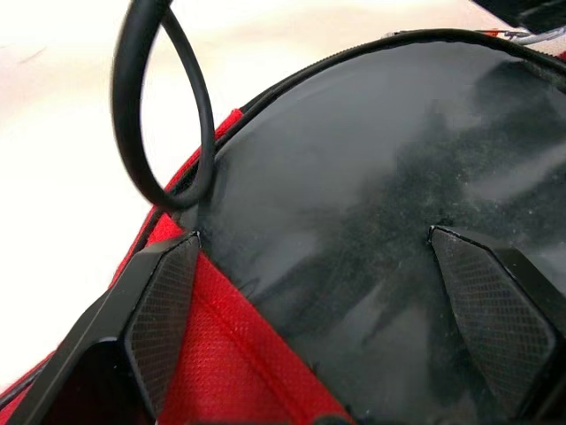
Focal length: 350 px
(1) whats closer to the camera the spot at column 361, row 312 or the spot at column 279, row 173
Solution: The spot at column 361, row 312 is in front.
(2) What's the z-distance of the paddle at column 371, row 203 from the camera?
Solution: Approximately 11.1 centimetres.
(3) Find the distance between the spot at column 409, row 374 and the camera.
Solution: It's 8.6 centimetres away.
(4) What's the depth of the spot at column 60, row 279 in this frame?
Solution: 12.6 centimetres, roughly.
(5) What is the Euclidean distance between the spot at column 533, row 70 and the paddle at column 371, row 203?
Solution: Around 8.4 centimetres.
